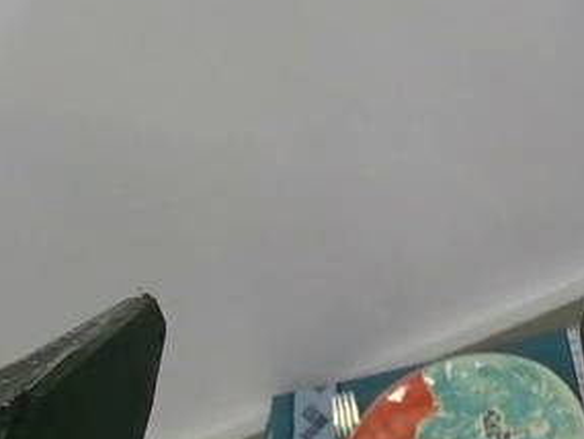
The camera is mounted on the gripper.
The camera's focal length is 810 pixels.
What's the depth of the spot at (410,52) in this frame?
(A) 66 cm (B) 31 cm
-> (A) 66 cm
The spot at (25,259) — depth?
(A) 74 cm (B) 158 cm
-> (A) 74 cm
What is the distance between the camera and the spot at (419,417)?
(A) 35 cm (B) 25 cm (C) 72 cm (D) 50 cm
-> (C) 72 cm
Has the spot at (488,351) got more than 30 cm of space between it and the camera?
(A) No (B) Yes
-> (B) Yes
